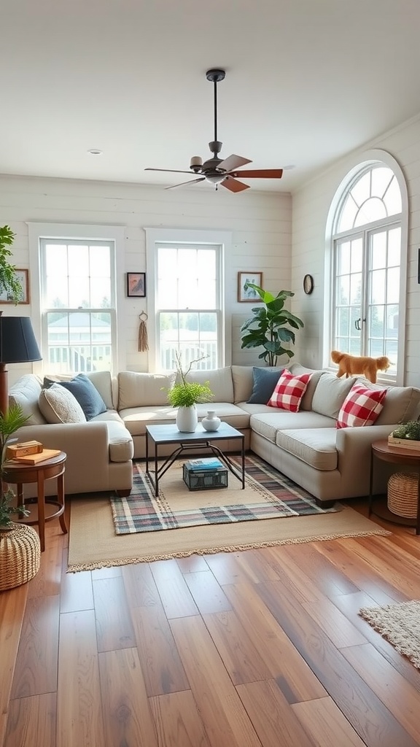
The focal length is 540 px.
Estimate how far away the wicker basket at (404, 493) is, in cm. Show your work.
Endpoints: (402, 472), (402, 518)
Actual size ≈ 30.6 cm
Apparent size = 518 − 472 = 46 px
Depth = focal length × actual size / apparent size = 540 × 30.6 / 46 = 359.2 cm
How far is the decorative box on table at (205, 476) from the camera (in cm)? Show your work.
Endpoints: (182, 474), (228, 474)
Actual size ≈ 36.5 cm
Apparent size = 228 − 182 = 46 px
Depth = focal length × actual size / apparent size = 540 × 36.5 / 46 = 428.5 cm
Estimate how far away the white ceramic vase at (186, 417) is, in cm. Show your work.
Endpoints: (186, 406), (186, 433)
Actual size ≈ 21.6 cm
Apparent size = 433 − 406 = 27 px
Depth = focal length × actual size / apparent size = 540 × 21.6 / 27 = 432.0 cm
